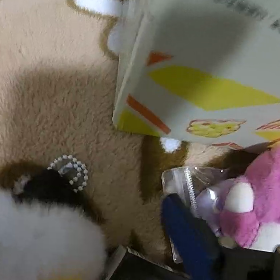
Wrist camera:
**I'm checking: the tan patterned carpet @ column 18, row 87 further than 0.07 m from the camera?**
Yes

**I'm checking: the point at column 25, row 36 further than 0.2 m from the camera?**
No

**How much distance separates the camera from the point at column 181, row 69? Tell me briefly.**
I'd say 0.068 m.

